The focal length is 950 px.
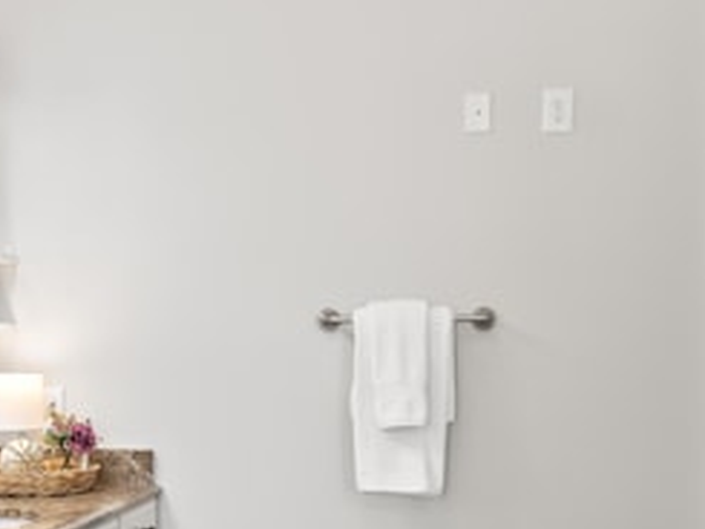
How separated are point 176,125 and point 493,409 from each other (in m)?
1.18

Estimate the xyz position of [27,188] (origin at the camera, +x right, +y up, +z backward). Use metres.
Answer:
(-0.95, 0.22, -2.75)

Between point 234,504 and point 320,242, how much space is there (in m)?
0.77

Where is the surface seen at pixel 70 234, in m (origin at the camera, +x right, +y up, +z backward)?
(-0.82, 0.08, -2.72)

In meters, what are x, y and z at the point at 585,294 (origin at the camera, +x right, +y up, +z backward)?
(0.60, -0.09, -2.59)

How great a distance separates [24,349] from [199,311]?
532 millimetres

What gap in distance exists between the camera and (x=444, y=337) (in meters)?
2.52

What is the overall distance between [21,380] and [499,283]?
4.36 feet

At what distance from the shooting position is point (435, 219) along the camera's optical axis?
2.64 meters

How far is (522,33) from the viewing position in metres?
2.69

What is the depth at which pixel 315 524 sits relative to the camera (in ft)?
8.42

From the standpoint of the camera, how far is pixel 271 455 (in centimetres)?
260

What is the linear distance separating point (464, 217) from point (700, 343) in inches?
27.0

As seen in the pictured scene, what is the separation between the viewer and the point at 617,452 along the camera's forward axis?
254cm

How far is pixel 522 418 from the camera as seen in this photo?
2570mm

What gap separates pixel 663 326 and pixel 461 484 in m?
0.66

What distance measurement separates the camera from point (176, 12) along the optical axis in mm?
2774

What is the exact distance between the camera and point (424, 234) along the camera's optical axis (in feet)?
8.67
